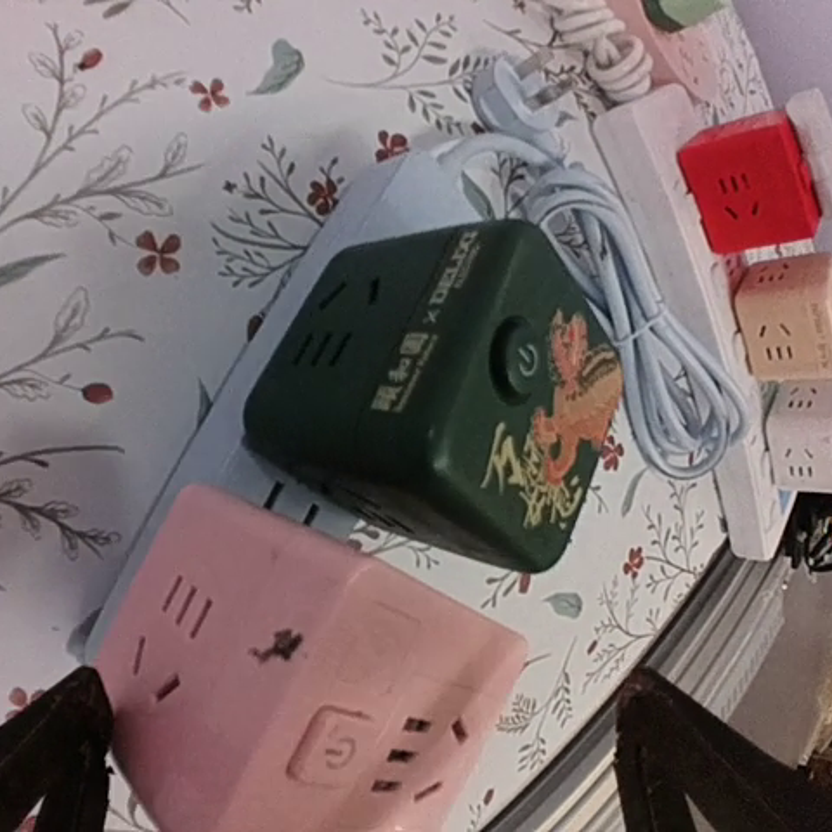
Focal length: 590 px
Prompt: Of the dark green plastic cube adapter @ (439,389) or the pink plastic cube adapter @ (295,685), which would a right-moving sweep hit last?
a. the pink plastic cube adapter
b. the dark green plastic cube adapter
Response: b

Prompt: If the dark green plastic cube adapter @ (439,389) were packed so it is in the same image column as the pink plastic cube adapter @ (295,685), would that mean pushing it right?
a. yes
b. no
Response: b

